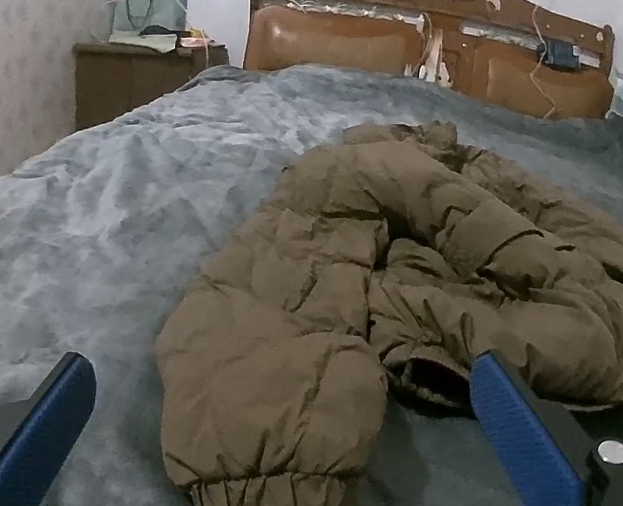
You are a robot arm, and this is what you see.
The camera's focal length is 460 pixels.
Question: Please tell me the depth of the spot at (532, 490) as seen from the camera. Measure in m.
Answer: 0.081 meters

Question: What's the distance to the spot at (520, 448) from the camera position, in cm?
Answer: 9.0 centimeters

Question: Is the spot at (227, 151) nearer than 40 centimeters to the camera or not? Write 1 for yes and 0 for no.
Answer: 0

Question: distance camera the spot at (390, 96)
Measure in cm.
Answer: 155.6 centimeters

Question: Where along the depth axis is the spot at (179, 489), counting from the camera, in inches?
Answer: 9.4 inches

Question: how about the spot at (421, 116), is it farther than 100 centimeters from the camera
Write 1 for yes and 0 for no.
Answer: 1

